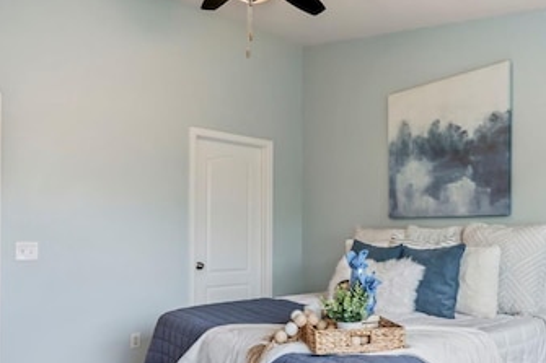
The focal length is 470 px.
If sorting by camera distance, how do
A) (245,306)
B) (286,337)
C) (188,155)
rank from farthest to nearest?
1. (188,155)
2. (245,306)
3. (286,337)

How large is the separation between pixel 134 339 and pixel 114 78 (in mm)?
1931

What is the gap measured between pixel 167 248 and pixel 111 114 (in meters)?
1.07

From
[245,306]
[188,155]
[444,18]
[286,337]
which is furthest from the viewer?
[188,155]

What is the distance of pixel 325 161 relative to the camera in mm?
4424

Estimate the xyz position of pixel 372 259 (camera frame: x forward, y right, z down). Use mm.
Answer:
(2858, 631, 494)

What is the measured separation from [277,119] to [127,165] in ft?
4.89

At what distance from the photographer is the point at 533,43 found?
2917mm

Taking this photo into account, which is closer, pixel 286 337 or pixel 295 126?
pixel 286 337

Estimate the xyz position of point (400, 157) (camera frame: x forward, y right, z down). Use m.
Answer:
(3.67, 1.02, -0.19)

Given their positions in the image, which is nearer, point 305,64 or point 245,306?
point 245,306

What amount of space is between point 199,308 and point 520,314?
1862 mm

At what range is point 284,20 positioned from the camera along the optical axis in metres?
4.07

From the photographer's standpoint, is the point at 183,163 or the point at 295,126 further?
the point at 295,126

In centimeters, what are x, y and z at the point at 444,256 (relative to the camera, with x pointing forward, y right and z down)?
(258, 100, 43)

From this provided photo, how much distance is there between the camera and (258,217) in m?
4.42

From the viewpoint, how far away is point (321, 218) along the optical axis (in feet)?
14.5

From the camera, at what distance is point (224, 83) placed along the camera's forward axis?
423 centimetres

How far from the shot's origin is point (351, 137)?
13.7 feet

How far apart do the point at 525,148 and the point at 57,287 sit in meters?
3.25

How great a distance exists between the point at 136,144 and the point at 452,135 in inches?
92.4

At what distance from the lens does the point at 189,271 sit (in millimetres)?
3908

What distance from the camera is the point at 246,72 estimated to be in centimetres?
437
